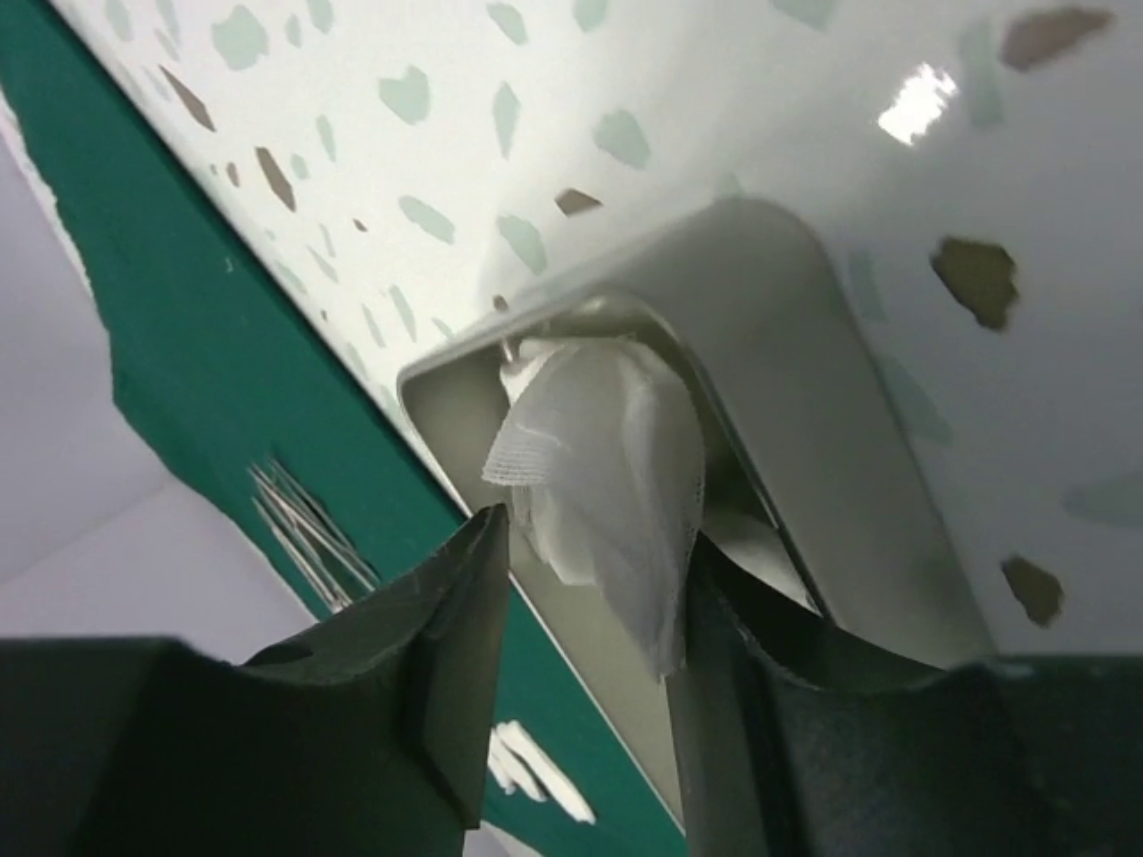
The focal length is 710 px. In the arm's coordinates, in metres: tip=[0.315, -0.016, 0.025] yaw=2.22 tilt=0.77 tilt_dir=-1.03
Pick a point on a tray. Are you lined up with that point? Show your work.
Tray: pixel (786, 357)
Where the gripper would land, going straight down: (633, 479)
Offset right in the image ≈ 0.034 m
Offset up in the image ≈ 0.062 m
Image right, in the arm's axes = (cos(yaw), sin(yaw)) = (cos(2.22), sin(2.22)) = (-0.605, 0.797)
Image up, in the arm's axes = (-sin(yaw), cos(yaw)) = (-0.797, -0.605)
Move = offset right × image right + offset up × image up = 0.034 × (-0.605, 0.797) + 0.062 × (-0.797, -0.605) = (-0.070, -0.010) m
Goal = tip + move = (0.315, -0.016) + (-0.070, -0.010) = (0.245, -0.026) m
Length of the move = √((-0.070)² + (-0.010)²) = 0.071 m
Lined up (within 0.02 m)? 0.071 ≥ 0.02, so no
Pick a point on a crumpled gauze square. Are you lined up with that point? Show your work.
Crumpled gauze square: pixel (608, 463)
Where the gripper would land, going straight down: (633, 479)
Offset right in the image ≈ 0.018 m (measured in the arm's xy plane; from this camera angle, the point appears left of the landing spot)
Offset up in the image ≈ 0.042 m
Image right, in the arm's axes = (cos(yaw), sin(yaw)) = (cos(2.22), sin(2.22)) = (-0.605, 0.797)
Image up, in the arm's axes = (-sin(yaw), cos(yaw)) = (-0.797, -0.605)
Move = offset right × image right + offset up × image up = 0.018 × (-0.605, 0.797) + 0.042 × (-0.797, -0.605) = (-0.044, -0.011) m
Goal = tip + move = (0.315, -0.016) + (-0.044, -0.011) = (0.271, -0.027) m
Length of the move = √((-0.044)² + (-0.011)²) = 0.045 m
Lined up (within 0.02 m)? 0.045 ≥ 0.02, so no
